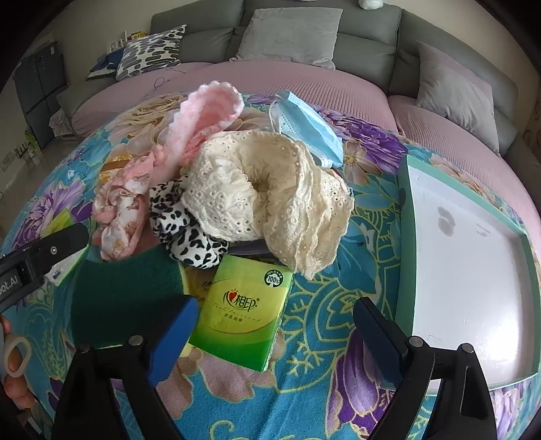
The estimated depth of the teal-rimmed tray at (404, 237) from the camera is 15.4 cm.
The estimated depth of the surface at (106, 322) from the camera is 8.9 cm.
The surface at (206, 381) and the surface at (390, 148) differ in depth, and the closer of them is the surface at (206, 381).
